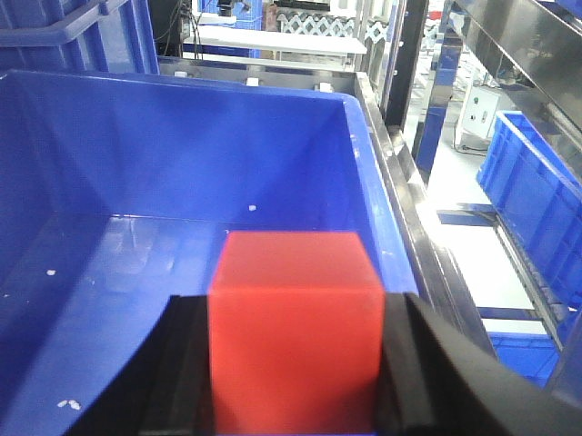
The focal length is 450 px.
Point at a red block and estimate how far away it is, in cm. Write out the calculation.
Location: (293, 331)
Edges: (209, 332), (382, 332)
Span in pixels = 382 - 209 = 173 px
True span ~ 3.3 cm
Depth = focal length * true span / span in pixels = 450 * 3.3 / 173 = 8.6 cm
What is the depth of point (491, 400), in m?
0.069
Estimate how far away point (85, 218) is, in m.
0.523
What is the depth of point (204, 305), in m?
0.105
